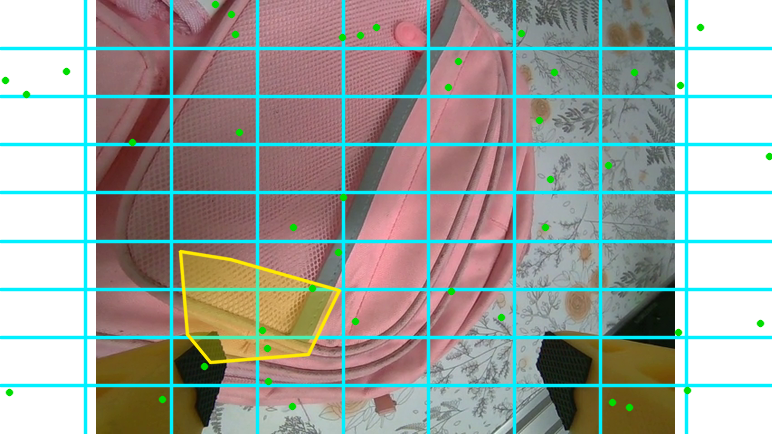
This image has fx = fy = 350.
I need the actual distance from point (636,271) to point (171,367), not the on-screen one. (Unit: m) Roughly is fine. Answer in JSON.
{"result_m": 0.49}
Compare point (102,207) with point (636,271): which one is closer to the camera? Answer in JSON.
{"result": "point (102,207)"}
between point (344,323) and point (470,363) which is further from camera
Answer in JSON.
{"result": "point (470,363)"}
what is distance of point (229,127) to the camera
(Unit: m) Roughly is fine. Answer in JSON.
{"result_m": 0.16}
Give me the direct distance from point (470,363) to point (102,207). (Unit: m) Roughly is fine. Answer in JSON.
{"result_m": 0.29}
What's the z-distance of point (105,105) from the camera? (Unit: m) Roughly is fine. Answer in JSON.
{"result_m": 0.14}
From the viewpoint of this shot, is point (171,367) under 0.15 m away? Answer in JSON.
{"result": true}
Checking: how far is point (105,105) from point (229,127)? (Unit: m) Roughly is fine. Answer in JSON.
{"result_m": 0.05}
